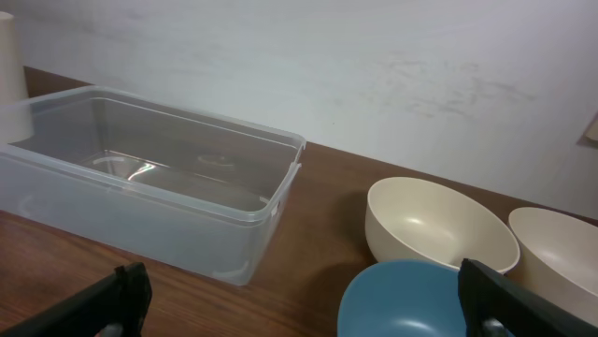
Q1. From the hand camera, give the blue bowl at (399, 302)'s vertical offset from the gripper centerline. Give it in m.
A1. down by 0.160 m

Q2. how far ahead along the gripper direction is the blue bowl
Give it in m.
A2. 0.132 m

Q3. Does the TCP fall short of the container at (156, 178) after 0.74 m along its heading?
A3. no

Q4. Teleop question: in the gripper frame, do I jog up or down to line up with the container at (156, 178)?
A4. down

